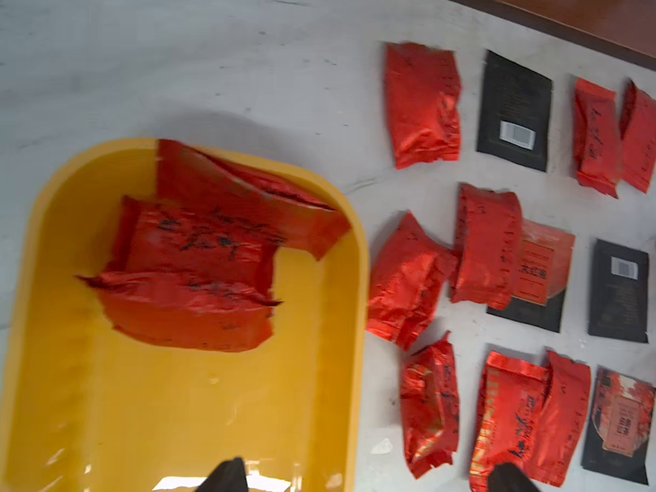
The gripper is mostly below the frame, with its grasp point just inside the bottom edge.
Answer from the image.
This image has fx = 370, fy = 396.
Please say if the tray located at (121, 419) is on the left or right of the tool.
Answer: Left.
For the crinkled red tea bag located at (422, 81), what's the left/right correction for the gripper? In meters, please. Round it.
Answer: 0.04 m to the right.
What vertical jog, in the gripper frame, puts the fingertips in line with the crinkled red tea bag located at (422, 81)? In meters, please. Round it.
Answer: 0.09 m up.
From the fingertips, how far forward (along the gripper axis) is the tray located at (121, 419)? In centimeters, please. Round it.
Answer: 10 cm.
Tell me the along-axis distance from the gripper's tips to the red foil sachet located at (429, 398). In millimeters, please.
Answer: 136 mm.
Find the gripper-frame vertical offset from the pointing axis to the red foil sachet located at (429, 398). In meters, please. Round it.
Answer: 0.11 m down.
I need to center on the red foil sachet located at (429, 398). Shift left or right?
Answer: Right.
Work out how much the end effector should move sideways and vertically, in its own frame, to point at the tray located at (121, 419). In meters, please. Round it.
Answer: 0.15 m to the left, 0.09 m down.
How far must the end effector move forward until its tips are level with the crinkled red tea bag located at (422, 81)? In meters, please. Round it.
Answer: 0.25 m.
